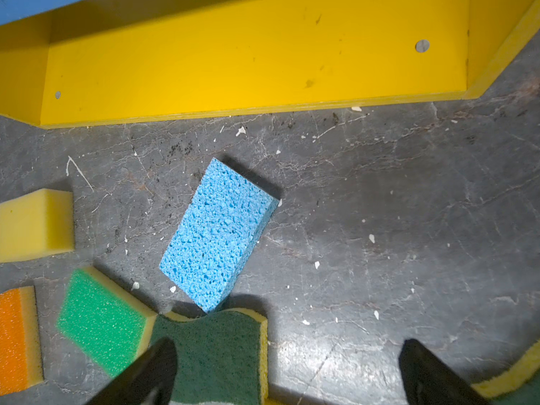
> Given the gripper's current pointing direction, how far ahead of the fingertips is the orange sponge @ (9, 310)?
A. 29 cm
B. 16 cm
B
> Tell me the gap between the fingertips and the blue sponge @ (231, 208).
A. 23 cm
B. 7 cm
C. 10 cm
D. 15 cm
D
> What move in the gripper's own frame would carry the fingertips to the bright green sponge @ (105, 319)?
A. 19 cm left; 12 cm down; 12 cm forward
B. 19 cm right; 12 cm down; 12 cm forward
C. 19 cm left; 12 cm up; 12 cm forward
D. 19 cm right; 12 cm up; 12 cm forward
A
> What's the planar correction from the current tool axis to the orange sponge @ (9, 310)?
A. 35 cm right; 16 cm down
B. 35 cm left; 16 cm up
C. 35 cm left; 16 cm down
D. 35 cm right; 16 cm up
C
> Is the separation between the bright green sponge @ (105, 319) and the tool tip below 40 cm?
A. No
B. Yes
B
